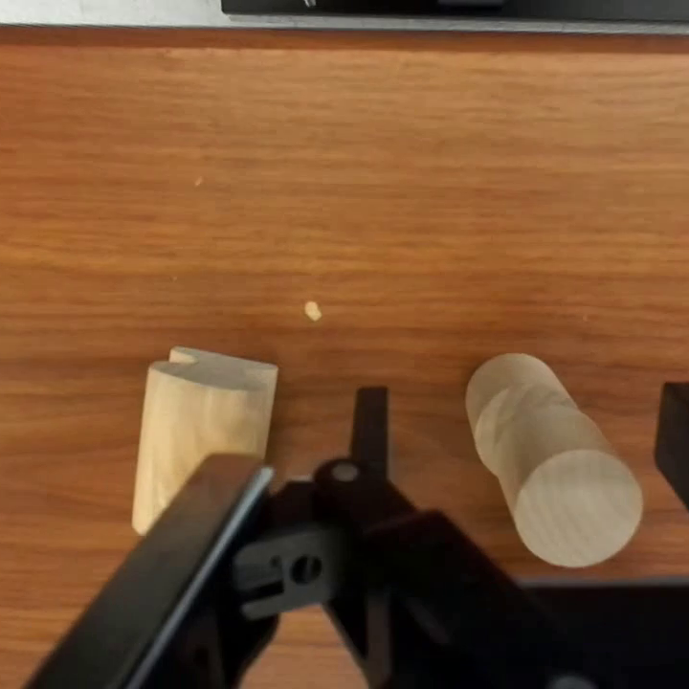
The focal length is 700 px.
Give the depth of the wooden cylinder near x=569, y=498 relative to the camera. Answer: 14.7 centimeters
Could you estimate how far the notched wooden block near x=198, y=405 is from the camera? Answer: 18.7 centimeters
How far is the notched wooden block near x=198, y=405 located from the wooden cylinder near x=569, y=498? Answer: 10.0 centimeters
